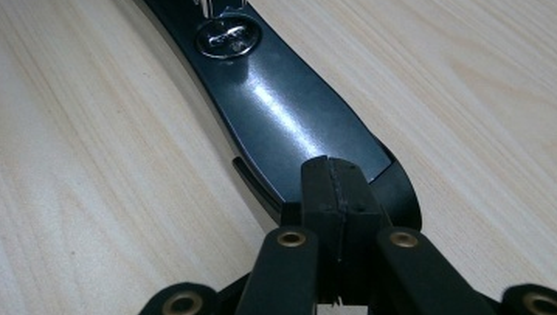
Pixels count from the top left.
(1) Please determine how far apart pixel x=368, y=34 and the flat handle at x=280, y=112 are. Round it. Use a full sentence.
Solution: From pixel x=368, y=34 to the flat handle at x=280, y=112 it is 8 centimetres.
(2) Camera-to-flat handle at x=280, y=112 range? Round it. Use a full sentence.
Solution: The flat handle at x=280, y=112 is at a depth of 13 centimetres.
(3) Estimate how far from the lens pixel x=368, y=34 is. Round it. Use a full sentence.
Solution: From where the picture was taken, pixel x=368, y=34 is about 17 centimetres away.
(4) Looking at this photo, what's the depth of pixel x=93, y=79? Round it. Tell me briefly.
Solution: The range from the camera to pixel x=93, y=79 is 15 centimetres.
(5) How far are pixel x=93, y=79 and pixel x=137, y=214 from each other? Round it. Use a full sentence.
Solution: The actual distance between pixel x=93, y=79 and pixel x=137, y=214 is close to 7 centimetres.
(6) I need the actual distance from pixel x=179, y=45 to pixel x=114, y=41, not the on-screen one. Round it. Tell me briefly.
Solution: The Euclidean distance from pixel x=179, y=45 to pixel x=114, y=41 measures 4 centimetres.
